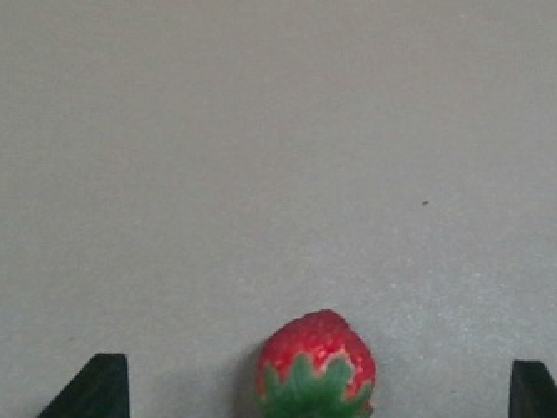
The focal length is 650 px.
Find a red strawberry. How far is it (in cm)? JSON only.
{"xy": [316, 367], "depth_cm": 15.1}
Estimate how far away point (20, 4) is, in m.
0.21
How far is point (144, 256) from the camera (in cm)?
18.2
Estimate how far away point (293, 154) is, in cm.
21.0
